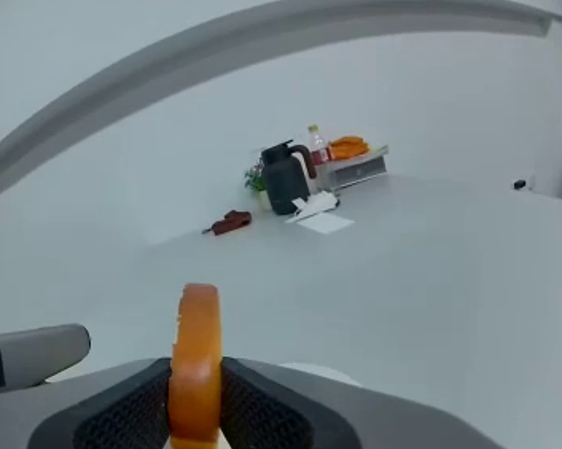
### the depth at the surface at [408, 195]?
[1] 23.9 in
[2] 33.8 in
[1] 23.9 in

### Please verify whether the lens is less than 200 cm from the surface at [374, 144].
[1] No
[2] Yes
[2] Yes

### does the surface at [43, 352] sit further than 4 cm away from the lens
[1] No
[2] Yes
[2] Yes

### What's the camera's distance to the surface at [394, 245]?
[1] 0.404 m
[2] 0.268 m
[1] 0.404 m

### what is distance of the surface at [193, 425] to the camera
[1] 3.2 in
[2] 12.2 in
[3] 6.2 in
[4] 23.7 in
[1] 3.2 in

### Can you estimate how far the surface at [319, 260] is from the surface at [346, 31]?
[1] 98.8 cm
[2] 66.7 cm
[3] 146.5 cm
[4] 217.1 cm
[1] 98.8 cm

